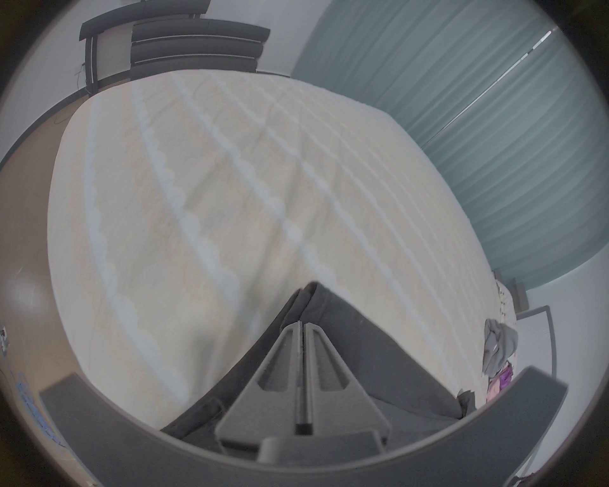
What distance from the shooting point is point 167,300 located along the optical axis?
0.298 feet

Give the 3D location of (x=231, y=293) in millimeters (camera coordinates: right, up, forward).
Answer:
(-54, -37, 114)

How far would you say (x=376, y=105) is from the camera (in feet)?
3.61

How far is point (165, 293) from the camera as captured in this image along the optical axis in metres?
0.09

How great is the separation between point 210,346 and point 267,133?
254mm

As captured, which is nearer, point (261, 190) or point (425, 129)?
point (261, 190)

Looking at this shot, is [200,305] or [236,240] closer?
[200,305]

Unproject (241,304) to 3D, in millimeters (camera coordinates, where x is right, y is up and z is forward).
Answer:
(-47, -46, 114)

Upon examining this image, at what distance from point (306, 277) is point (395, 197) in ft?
0.85

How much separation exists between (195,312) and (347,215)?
189 mm

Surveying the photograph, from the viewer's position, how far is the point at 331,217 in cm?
18.9

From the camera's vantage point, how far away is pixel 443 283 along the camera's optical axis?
0.27 m

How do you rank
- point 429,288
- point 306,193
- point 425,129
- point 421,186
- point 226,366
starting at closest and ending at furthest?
1. point 226,366
2. point 306,193
3. point 429,288
4. point 421,186
5. point 425,129

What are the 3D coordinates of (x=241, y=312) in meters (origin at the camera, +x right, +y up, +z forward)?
(-0.046, -0.051, 0.112)

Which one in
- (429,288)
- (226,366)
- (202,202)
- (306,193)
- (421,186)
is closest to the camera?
(226,366)

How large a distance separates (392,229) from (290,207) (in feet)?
0.56

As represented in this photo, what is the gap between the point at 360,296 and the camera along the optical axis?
6.50 inches

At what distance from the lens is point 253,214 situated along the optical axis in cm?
14.6

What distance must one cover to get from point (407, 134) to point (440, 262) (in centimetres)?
99.6

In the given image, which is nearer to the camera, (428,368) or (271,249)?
(271,249)

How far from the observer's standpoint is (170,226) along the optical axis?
0.357ft

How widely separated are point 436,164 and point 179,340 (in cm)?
162.9

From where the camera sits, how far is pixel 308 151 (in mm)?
226
